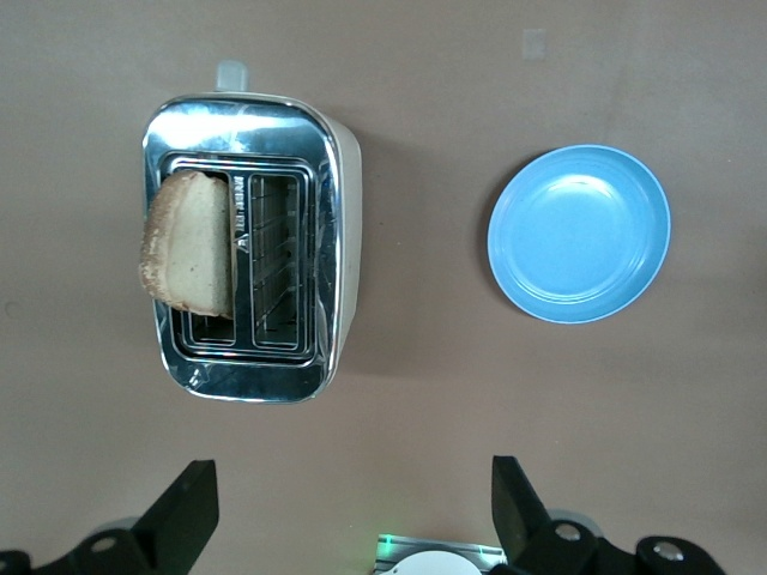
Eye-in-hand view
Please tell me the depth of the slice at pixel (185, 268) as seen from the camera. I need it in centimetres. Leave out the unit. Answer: 32.7
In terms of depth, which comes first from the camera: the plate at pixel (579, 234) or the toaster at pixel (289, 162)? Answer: toaster
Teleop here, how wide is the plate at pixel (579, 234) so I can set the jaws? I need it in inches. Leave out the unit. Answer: 7.8
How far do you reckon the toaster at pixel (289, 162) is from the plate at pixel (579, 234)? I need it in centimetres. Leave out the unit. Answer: 34.2
